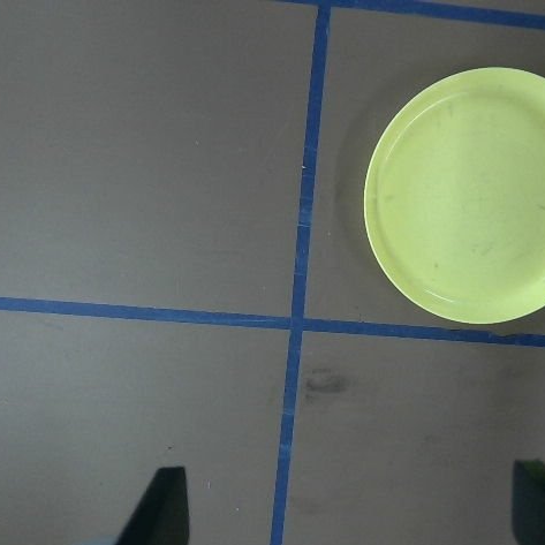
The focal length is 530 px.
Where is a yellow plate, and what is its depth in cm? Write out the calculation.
Location: (489, 189)
Endpoints: (487, 68), (487, 322)
Apparent size = 322 - 68 = 254 px
True size: about 18.4 cm
Depth = focal length * true size / apparent size = 530 * 18.4 / 254 = 38.4 cm
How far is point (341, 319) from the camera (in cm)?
41.4
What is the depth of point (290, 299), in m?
0.41
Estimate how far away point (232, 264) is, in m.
0.40
